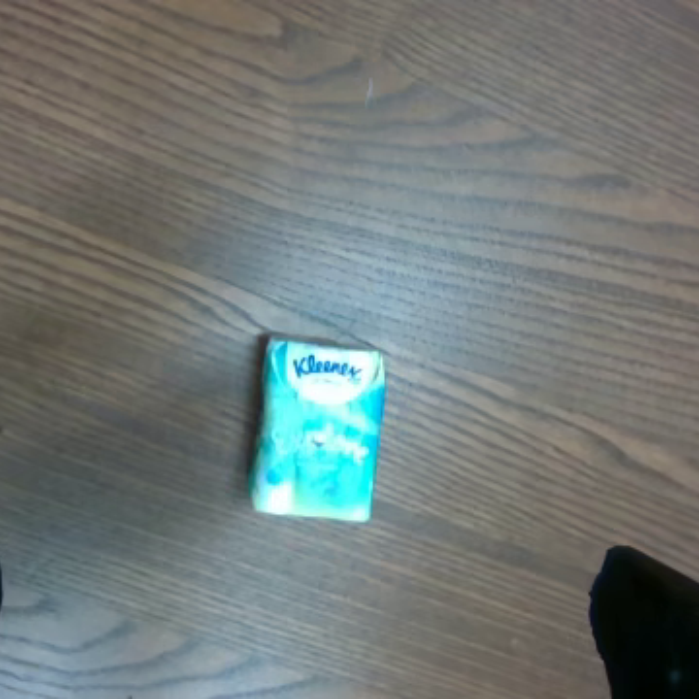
**Test item: indicate whether the pale green packet near (323, 381) is located left or right of the gripper.**
right

**Checking: how far is the pale green packet near (323, 381) from my camera right now (millimetres)? Number only.**
268

